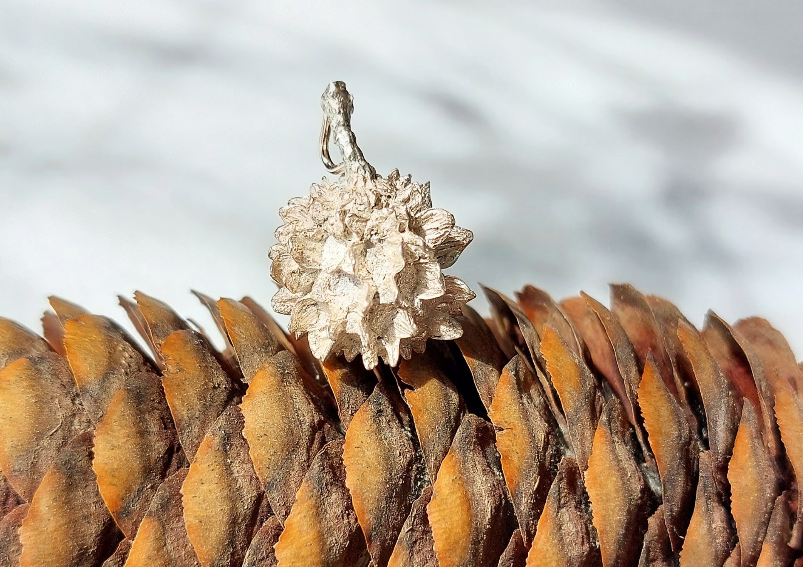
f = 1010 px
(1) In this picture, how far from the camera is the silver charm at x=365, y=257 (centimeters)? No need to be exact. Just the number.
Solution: 8
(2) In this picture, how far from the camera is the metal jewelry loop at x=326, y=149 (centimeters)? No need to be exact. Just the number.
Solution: 9
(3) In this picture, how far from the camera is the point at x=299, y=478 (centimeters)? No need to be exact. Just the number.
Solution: 8
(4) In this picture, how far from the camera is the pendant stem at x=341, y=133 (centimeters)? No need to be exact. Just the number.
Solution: 9
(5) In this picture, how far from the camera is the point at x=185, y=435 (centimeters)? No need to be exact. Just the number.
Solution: 8
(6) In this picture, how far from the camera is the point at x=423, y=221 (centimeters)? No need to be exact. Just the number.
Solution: 8
